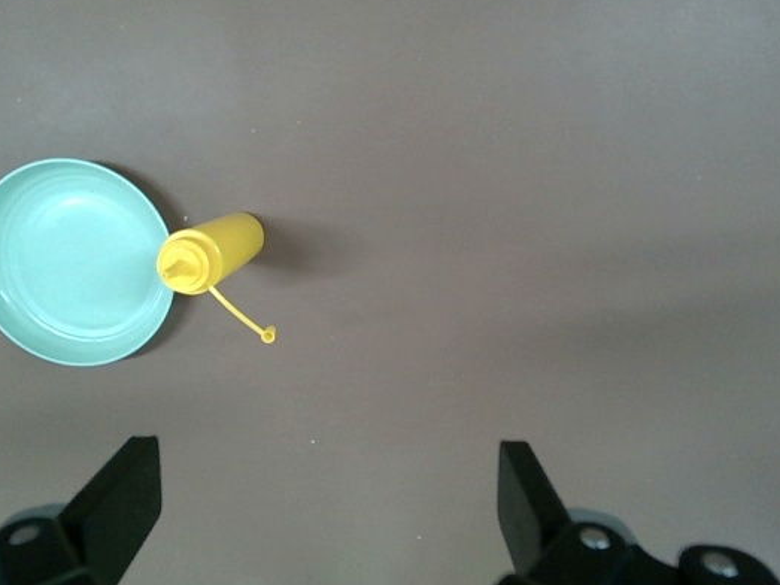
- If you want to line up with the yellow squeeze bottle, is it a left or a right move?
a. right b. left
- b
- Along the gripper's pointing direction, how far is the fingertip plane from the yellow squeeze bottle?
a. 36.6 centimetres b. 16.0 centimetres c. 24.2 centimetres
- c
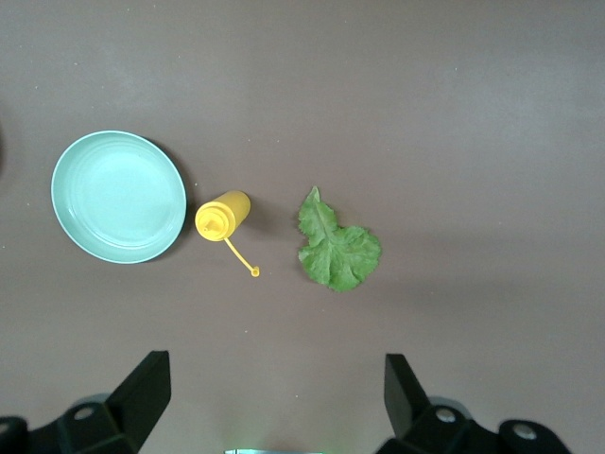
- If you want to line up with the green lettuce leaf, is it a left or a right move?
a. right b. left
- a
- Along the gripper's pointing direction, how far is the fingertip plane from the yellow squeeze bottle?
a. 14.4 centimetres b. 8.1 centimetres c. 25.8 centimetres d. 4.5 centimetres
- c
